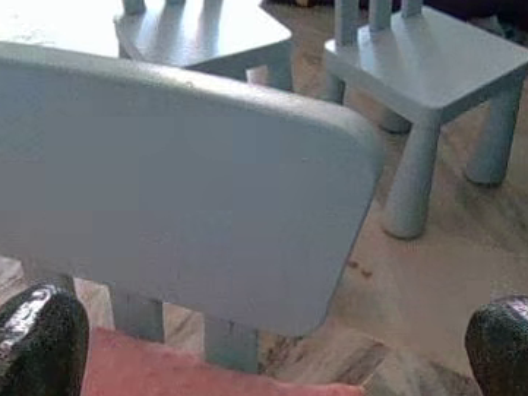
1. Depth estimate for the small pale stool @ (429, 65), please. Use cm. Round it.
108 cm from the camera.
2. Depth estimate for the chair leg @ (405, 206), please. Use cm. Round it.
115 cm from the camera.
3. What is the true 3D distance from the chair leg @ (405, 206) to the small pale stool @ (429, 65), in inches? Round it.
Looks like 10 in.
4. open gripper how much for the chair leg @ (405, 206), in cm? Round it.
I'd say 7 cm.
